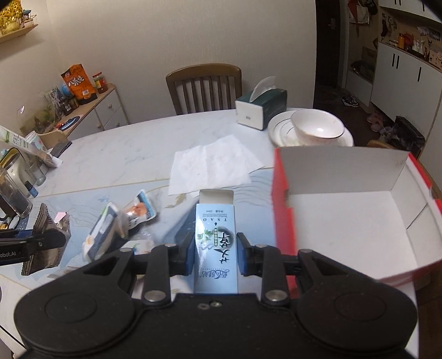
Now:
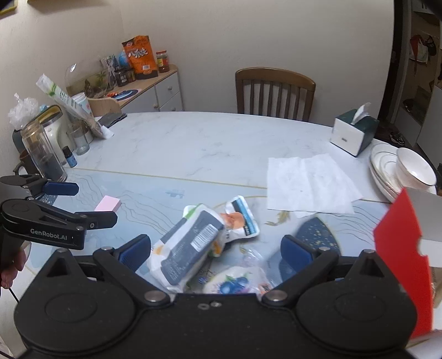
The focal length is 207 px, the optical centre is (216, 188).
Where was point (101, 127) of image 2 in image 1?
[52, 158]
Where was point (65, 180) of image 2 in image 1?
[31, 208]
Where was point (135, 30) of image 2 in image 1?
[72, 57]
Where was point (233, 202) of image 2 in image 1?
[137, 196]
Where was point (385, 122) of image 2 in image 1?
[336, 88]
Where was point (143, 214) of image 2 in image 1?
[83, 219]
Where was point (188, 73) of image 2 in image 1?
[125, 87]
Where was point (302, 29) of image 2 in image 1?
[220, 21]
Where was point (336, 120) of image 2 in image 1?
[236, 102]
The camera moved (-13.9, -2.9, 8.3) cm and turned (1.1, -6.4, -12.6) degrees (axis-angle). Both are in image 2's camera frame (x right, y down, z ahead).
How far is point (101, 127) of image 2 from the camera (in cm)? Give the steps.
In image 1: (52, 158)
Lens distortion: too large to triangulate
Depth ~ 57.4 cm
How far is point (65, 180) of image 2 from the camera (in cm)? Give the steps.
In image 1: (31, 208)
Lens distortion: too large to triangulate
Depth ~ 43.9 cm
